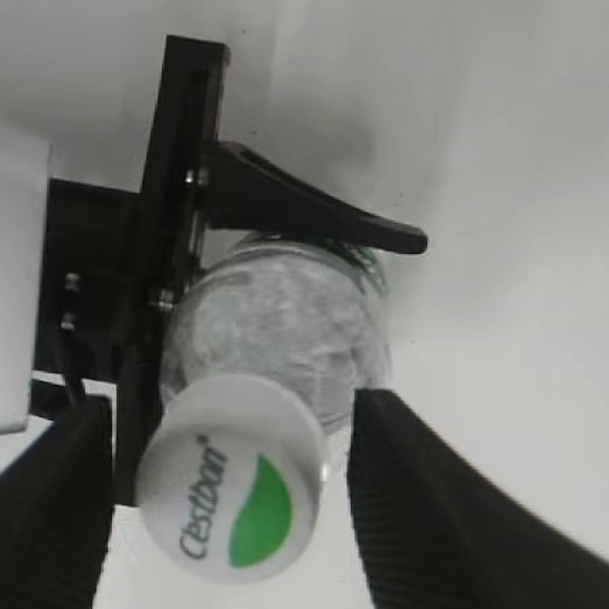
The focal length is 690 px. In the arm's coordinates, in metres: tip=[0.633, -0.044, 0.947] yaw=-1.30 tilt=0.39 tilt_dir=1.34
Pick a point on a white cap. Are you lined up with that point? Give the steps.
White cap: pixel (230, 470)
Going straight down, the gripper lands at: (232, 442)
Gap right in the image ≈ 0.005 m
Gap up in the image ≈ 0.003 m
Image right, in the arm's axes = (cos(yaw), sin(yaw)) = (cos(-1.30), sin(-1.30)) = (0.267, -0.964)
Image up, in the arm's axes = (-sin(yaw), cos(yaw)) = (0.964, 0.267)
Move = gap right · image right + gap up · image up = 0.005 · (0.267, -0.964) + 0.003 · (0.964, 0.267) = (0.004, -0.004) m
Target = tip + move = (0.633, -0.044) + (0.004, -0.004) = (0.637, -0.048) m
Distance to move = √(0.004² + (-0.004)²) = 0.006 m
Lined up (within 0.02 m)? 0.006 < 0.02, so yes
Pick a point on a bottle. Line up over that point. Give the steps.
Bottle: pixel (274, 339)
Going straight down, the gripper lands at: (232, 442)
Gap right in the image ≈ -0.004 m
Gap up in the image ≈ 0.005 m
Image right, in the arm's axes = (cos(yaw), sin(yaw)) = (cos(-1.30), sin(-1.30)) = (0.267, -0.964)
Image up, in the arm's axes = (-sin(yaw), cos(yaw)) = (0.964, 0.267)
Move = gap right · image right + gap up · image up = -0.004 · (0.267, -0.964) + 0.005 · (0.964, 0.267) = (0.004, 0.005) m
Target = tip + move = (0.633, -0.044) + (0.004, 0.005) = (0.637, -0.039) m
Distance to move = √(0.004² + 0.005²) = 0.006 m
Already lined up (within 0.02 m)? 0.006 < 0.02, so yes
